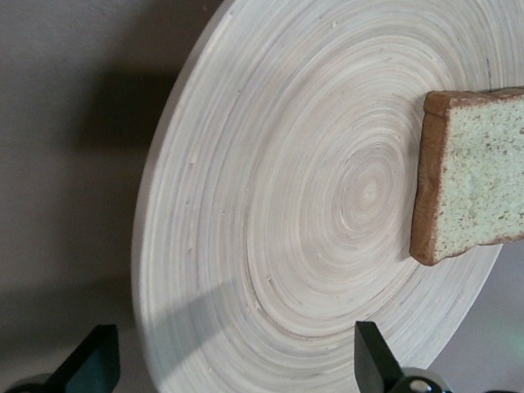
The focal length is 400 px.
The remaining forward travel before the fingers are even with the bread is ten centimetres.
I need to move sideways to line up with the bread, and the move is seventeen centimetres to the right.
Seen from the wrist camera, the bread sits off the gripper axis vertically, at six centimetres up.
